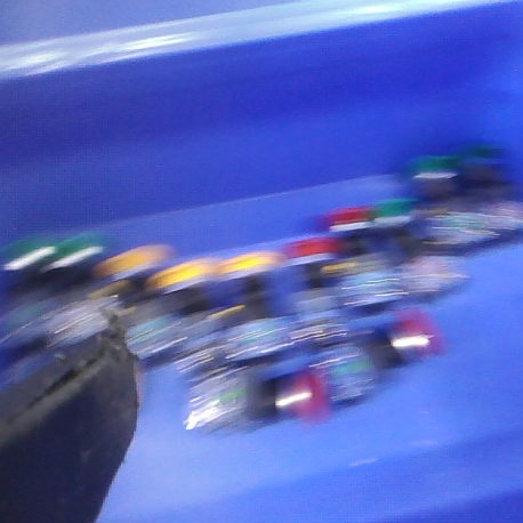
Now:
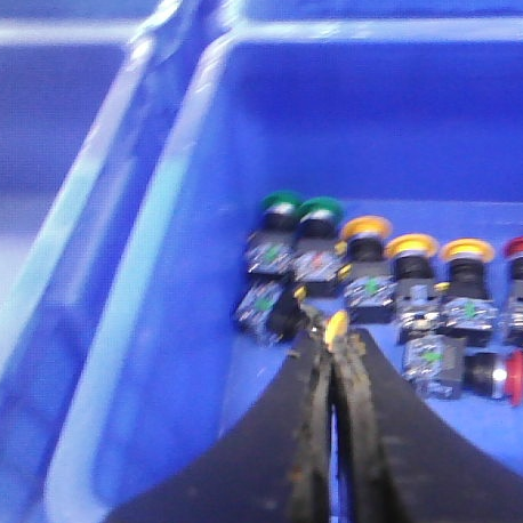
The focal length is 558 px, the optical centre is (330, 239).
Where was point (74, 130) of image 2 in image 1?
out of view
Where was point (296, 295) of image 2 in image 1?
hidden
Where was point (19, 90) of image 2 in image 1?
out of view
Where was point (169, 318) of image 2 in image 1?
out of view
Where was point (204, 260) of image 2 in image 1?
out of view
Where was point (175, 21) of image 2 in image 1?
out of view
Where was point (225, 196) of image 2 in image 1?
out of view
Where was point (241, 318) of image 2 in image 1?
out of view
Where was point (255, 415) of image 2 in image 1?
on the gripper
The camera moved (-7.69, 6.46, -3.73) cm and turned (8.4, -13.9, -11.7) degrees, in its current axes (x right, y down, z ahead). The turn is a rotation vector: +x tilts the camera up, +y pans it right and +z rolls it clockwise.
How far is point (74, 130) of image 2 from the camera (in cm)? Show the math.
Same point in image 1: out of view, so can't triangulate
Depth by eye ≈ 44.8 cm
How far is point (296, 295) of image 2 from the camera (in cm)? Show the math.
Same point in image 1: hidden, so can't triangulate
Depth by eye ≈ 40.7 cm
